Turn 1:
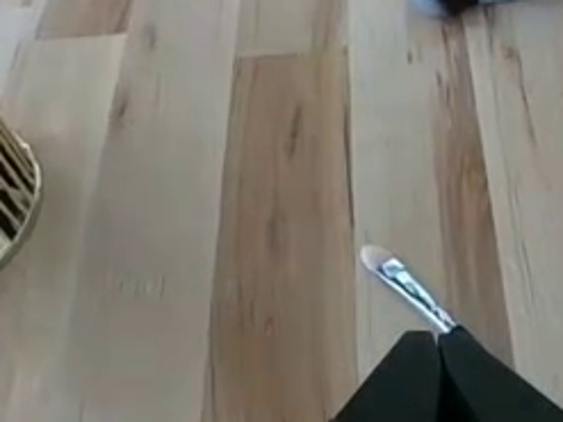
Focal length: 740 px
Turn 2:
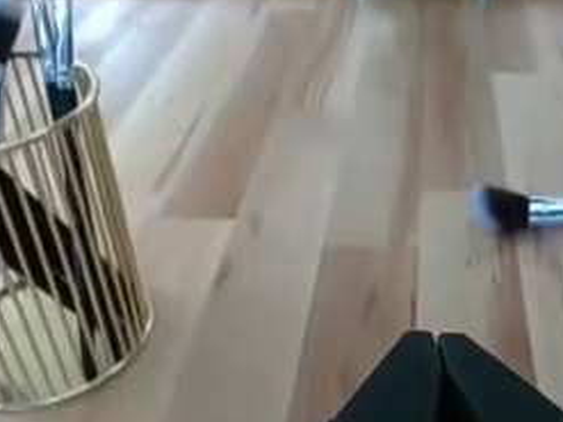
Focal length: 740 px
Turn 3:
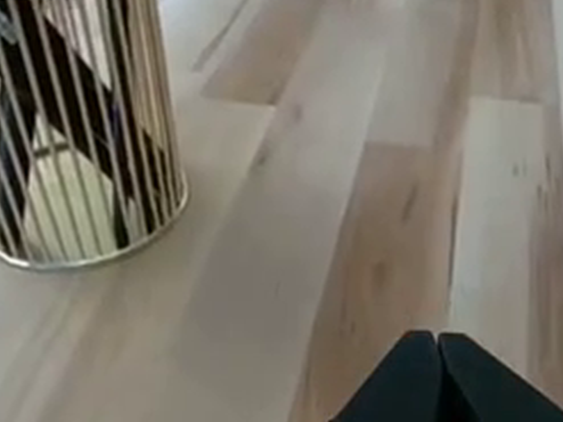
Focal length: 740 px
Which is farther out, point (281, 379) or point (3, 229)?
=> Point (3, 229)
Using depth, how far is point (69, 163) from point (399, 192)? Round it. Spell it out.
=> Twelve centimetres
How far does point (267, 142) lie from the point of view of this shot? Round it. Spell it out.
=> Thirty-two centimetres
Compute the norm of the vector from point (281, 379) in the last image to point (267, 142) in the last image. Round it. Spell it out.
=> Thirteen centimetres
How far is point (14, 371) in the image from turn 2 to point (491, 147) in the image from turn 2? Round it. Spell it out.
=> Twenty-six centimetres
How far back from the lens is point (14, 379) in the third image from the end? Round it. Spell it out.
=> Twenty-two centimetres
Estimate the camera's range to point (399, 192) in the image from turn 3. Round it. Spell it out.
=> Twenty-nine centimetres
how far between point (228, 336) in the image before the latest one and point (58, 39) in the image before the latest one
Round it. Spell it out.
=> Twelve centimetres
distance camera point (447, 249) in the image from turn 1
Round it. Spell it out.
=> Twenty-two centimetres
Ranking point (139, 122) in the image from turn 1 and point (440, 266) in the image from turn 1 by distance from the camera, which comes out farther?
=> Point (139, 122) in the image from turn 1
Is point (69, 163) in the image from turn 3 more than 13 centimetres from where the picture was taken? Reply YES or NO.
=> YES
